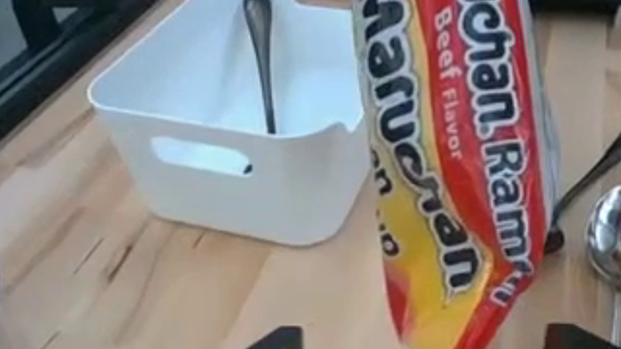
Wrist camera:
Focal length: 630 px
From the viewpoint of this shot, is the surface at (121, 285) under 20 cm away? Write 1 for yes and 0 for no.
0
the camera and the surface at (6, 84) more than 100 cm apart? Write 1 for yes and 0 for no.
0
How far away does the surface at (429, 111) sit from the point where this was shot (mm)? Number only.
140
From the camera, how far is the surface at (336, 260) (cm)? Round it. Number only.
35
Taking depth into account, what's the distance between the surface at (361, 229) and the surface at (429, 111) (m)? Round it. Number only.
0.23
